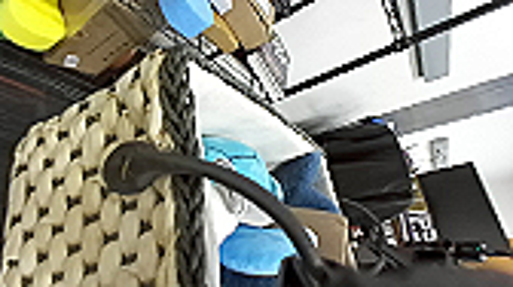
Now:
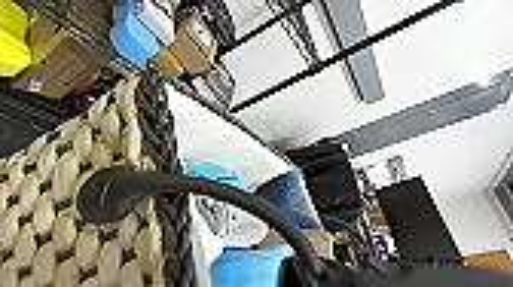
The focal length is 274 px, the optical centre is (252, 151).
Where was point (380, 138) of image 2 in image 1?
[430, 118]
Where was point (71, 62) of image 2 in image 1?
[112, 34]
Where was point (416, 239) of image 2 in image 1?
[461, 229]
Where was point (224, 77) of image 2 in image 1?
[279, 53]
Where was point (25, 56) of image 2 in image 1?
[60, 27]
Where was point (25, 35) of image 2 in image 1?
[58, 1]
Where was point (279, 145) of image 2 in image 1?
[315, 124]
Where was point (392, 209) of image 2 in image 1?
[435, 195]
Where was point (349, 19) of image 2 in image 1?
out of view
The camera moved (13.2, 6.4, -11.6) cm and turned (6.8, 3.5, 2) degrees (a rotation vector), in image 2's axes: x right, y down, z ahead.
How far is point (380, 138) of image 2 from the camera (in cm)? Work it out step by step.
Match in image 1: (430, 118)
Lens distortion: small
Without the rotation = (430, 118) rotated by (-6.8, -3.5, -2) degrees = (405, 146)
Parallax in x = 405 − 380 = 25 px
Pixels from centre = 405 − 252 = 153 px
Depth = (focal length × move right − pixels from centre × move ahead) ÷ parallax = (274 × 13.2 − 153 × (-11.6)) ÷ 25 = (3616.8 − (-1774.8)) ÷ 25 = 5391.6 ÷ 25 = 215.7 cm
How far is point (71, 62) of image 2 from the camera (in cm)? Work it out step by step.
Match in image 1: (112, 34)
Lens distortion: small
Without the rotation = (112, 34) rotated by (-6.8, -3.5, -2) degrees = (93, 73)
Parallax in x = 93 − 71 = 22 px
Pixels from centre = 93 − 252 = -159 px
Depth = (focal length × move right − pixels from centre × move ahead) ÷ parallax = (274 × 13.2 − (-159) × (-11.6)) ÷ 22 = (3616.8 − 1844.4) ÷ 22 = 1772.4 ÷ 22 = 80.6 cm
